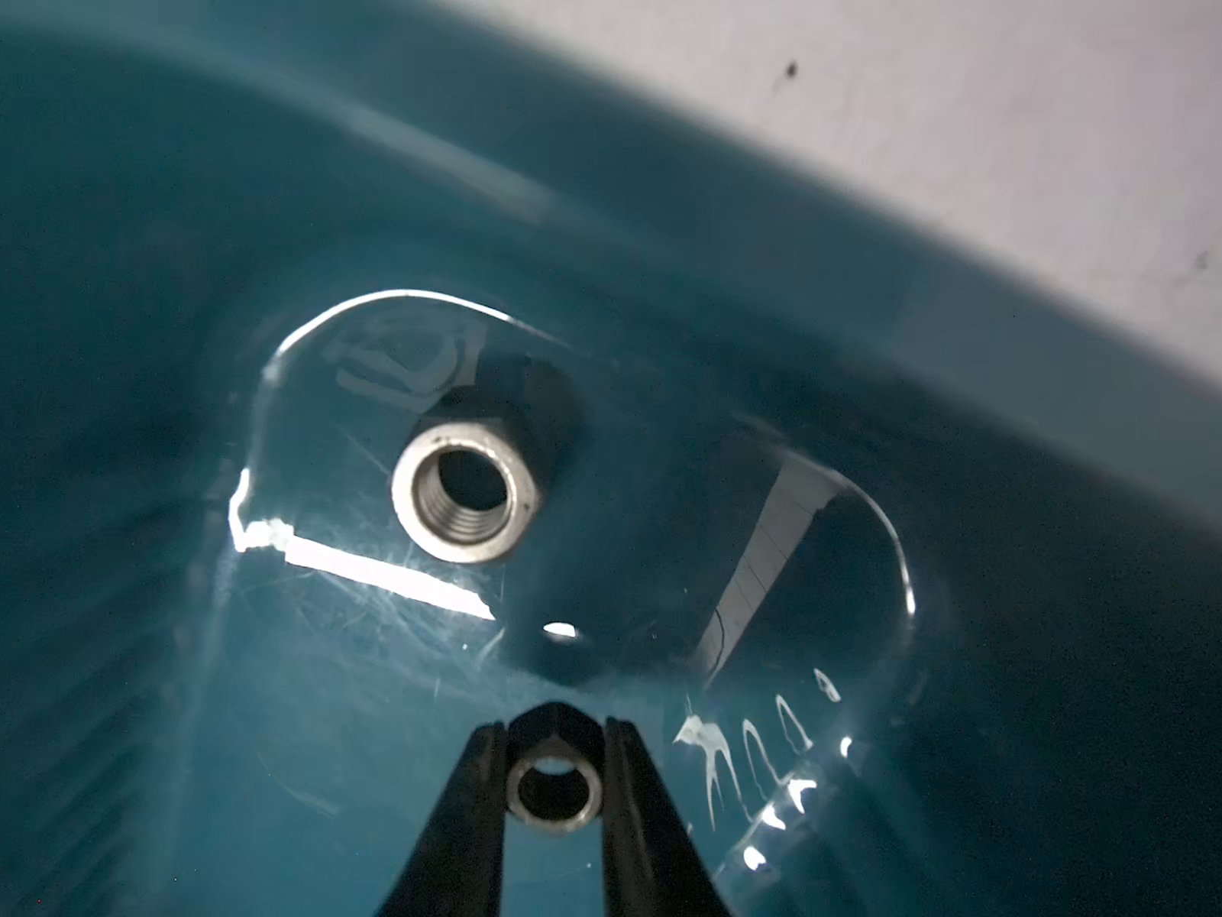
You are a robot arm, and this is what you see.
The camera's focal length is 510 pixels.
To grasp the black nut seen at (x=555, y=797), the gripper must open about 1.5cm.
